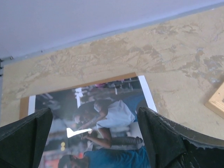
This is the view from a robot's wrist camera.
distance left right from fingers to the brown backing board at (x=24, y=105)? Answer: Left: 18.9 cm
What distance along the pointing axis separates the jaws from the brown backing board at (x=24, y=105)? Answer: 13.4 cm
